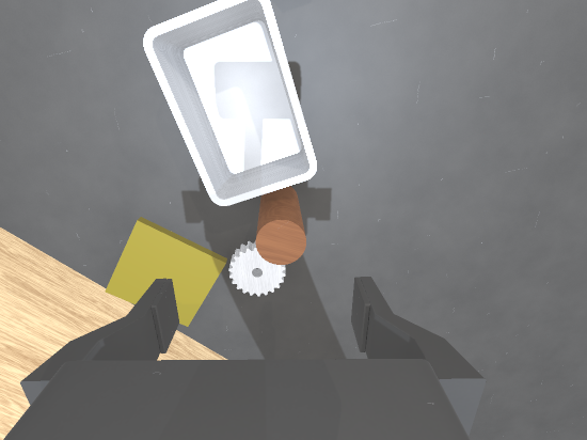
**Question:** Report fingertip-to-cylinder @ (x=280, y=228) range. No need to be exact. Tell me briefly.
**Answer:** 0.08 m from the fingertips.

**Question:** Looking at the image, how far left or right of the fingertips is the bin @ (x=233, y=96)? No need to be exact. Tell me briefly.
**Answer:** Just about 0.03 m left.

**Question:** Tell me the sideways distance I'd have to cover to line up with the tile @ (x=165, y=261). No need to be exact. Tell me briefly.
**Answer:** About 0.11 m left.

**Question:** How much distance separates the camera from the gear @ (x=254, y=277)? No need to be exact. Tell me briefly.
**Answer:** Somewhere near 0.32 m.

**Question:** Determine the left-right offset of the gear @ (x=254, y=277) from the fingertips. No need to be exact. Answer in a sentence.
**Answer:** It's 0.02 m left.

